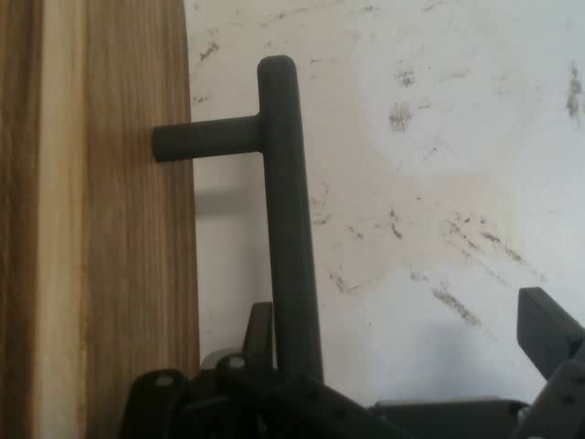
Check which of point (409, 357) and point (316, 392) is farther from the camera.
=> Point (409, 357).
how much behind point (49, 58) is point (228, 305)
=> 10.9 centimeters.
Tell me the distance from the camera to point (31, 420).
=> 12.6 centimeters.
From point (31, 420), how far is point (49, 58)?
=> 9.1 centimeters.
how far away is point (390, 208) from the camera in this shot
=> 25.6 centimeters.
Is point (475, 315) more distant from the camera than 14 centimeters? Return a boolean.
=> True
